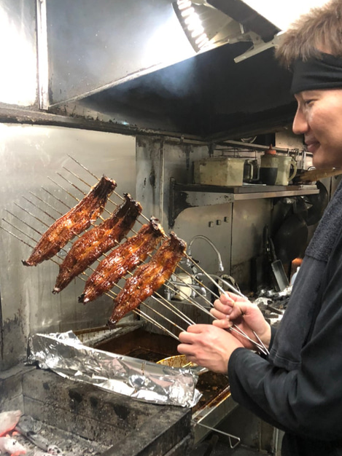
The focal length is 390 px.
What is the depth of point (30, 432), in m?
2.16
